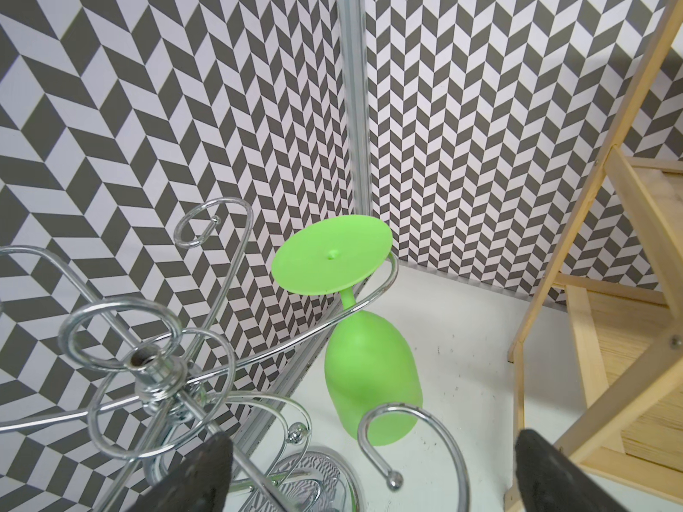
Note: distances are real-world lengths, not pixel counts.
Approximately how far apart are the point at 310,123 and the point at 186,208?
0.783 ft

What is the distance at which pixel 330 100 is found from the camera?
0.50 meters

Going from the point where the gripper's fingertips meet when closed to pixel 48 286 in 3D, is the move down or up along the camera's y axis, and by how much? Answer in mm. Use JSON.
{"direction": "up", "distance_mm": 33}

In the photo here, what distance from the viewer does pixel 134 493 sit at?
33.2 cm

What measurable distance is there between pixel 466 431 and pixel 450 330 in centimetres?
16.1

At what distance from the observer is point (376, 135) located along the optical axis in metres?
0.55

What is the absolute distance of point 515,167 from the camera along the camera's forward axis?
1.467ft

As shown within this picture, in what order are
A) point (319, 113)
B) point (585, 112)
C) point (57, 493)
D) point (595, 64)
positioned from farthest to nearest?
point (319, 113) > point (585, 112) > point (595, 64) > point (57, 493)

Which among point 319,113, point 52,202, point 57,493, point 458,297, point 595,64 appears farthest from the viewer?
point 458,297

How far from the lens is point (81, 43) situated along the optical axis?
23.8cm

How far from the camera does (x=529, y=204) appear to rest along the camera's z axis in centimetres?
46.3

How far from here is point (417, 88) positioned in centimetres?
46.8

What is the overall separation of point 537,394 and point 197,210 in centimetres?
50.8

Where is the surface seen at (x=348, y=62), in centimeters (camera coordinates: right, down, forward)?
(1.5, -29.3, 48.6)

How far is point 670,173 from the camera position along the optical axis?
0.21 m

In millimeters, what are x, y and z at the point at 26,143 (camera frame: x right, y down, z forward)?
(-219, -73, 224)

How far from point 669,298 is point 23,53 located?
0.42 metres

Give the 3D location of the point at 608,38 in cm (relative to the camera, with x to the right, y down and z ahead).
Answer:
(31.0, -23.8, 32.9)

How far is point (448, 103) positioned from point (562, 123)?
0.521ft

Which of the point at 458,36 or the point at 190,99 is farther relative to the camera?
the point at 458,36

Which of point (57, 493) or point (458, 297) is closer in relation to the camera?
point (57, 493)

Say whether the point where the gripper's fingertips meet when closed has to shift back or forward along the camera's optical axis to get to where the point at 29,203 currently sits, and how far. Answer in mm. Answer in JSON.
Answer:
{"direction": "forward", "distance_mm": 139}

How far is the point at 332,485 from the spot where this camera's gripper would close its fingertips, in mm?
319

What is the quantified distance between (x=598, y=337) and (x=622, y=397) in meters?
0.16

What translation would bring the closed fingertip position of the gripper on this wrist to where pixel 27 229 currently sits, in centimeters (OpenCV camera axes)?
(-23.8, -7.4, 14.1)

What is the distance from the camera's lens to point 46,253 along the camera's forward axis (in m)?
0.24
